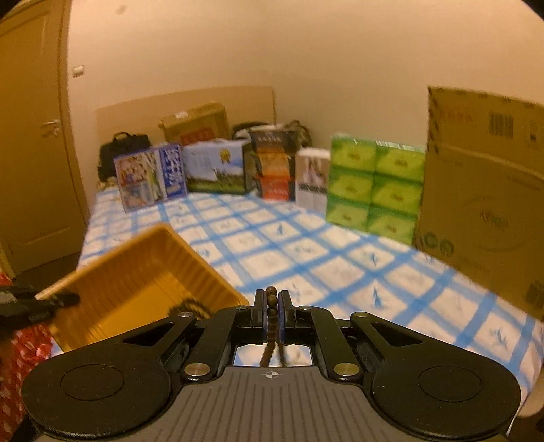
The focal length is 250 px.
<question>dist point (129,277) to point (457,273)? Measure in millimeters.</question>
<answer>~666 millimeters</answer>
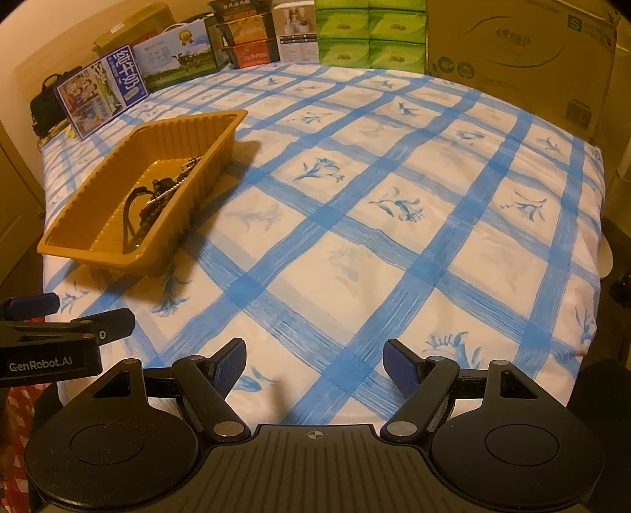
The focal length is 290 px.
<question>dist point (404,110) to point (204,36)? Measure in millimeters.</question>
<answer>~697 millimeters</answer>
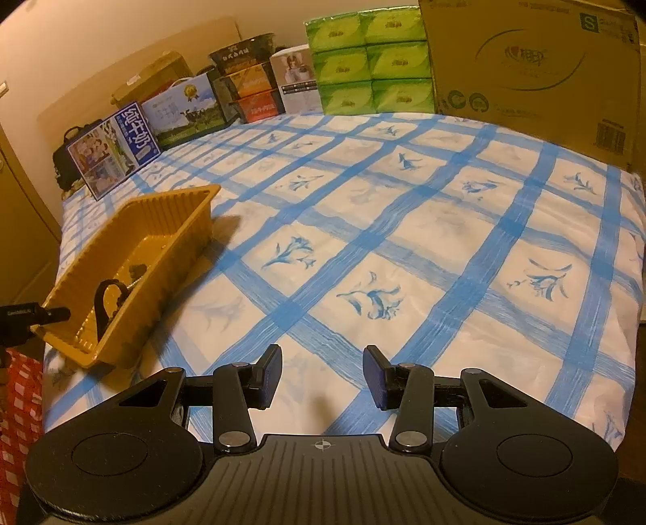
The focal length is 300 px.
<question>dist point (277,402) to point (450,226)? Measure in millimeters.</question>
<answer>~240 millimeters</answer>
